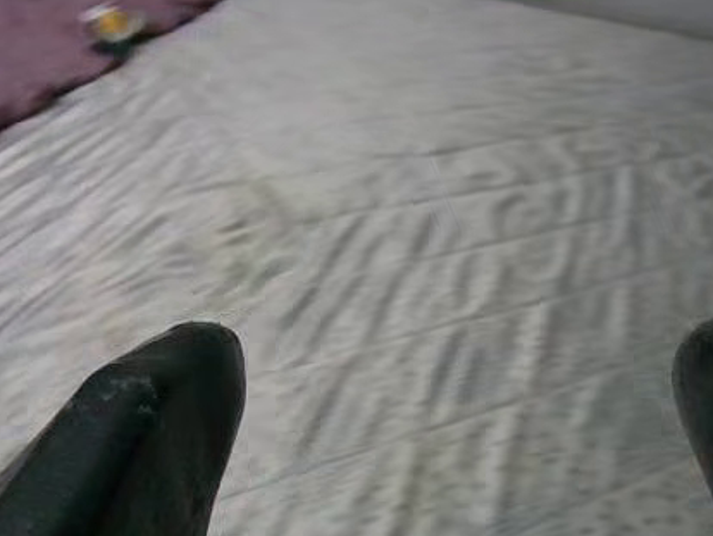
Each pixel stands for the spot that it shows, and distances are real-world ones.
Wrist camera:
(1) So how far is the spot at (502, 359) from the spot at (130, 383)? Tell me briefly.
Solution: Just about 21.2 in.
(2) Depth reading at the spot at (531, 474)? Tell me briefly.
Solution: Maybe 19.5 in.
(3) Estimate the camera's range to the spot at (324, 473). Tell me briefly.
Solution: Somewhere near 19.5 in.
